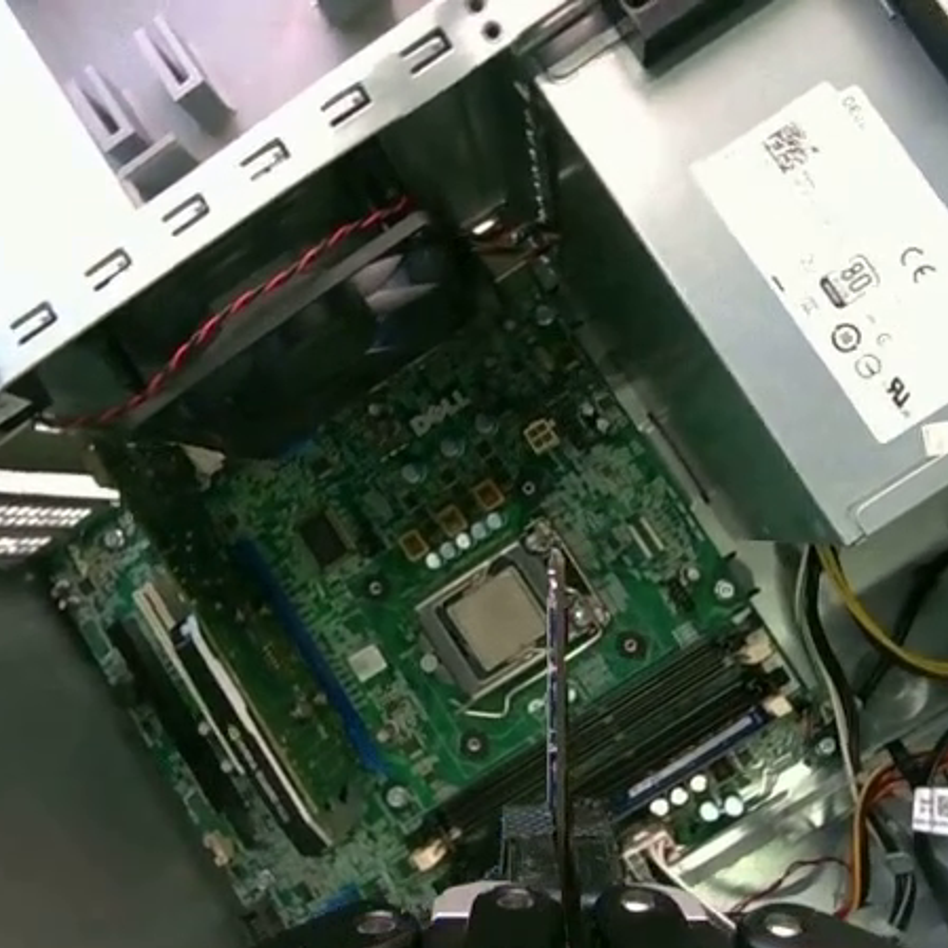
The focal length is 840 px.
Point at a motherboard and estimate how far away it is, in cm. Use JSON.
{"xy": [311, 621], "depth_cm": 34.6}
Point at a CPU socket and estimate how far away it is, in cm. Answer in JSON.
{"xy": [484, 621], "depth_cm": 33.4}
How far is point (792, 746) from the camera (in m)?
0.328
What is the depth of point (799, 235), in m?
0.194
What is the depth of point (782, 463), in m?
0.200
